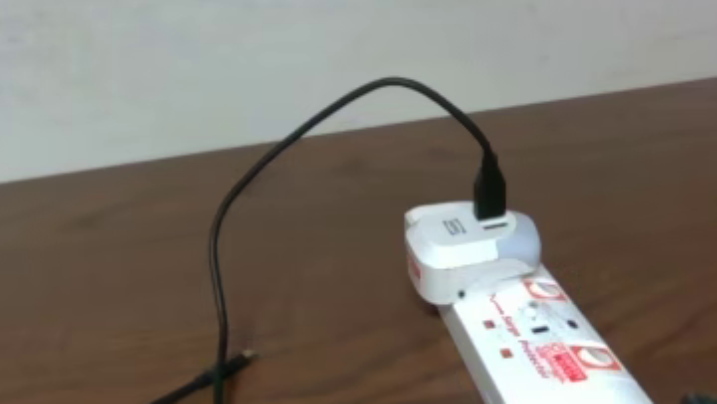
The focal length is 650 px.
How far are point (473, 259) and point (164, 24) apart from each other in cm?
35.2

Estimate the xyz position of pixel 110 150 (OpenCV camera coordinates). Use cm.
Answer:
(-22.8, -4.7, 58.2)

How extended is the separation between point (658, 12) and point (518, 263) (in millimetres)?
390

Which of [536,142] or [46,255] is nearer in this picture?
[46,255]

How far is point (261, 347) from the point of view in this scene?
35.7 cm

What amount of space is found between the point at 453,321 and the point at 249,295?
132 millimetres

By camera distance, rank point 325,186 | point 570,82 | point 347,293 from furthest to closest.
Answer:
1. point 570,82
2. point 325,186
3. point 347,293

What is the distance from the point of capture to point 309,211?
1.599 feet

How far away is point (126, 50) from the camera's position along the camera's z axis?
21.45 inches

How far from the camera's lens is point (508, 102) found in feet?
2.067

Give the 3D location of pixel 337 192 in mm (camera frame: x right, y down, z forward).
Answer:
(-17, -7, 510)

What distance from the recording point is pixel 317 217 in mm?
478

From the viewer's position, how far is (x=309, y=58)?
0.577 m

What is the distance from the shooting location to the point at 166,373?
344mm

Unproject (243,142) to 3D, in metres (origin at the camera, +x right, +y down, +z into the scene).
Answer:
(-0.108, -0.055, 0.602)

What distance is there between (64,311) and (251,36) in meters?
0.281

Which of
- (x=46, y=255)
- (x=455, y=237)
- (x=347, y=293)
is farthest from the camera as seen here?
(x=46, y=255)

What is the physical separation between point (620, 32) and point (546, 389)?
1.439ft

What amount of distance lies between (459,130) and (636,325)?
0.280 meters

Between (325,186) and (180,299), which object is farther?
(325,186)

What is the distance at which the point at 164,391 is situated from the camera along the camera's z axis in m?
0.332

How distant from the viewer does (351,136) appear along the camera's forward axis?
606 millimetres

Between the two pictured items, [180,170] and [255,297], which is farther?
[180,170]
